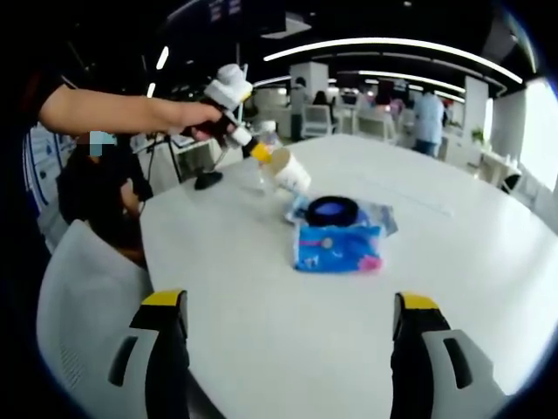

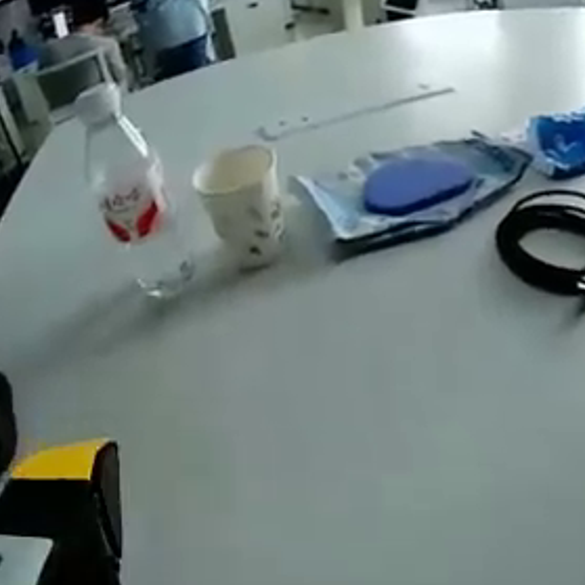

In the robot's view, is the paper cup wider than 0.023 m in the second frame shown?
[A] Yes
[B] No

A

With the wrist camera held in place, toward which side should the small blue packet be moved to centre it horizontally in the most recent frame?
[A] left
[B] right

A

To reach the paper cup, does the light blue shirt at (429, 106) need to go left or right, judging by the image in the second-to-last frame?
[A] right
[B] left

B

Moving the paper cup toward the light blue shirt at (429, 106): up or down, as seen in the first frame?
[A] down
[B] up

B

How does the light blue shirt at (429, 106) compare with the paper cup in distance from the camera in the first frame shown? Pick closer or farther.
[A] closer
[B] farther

B

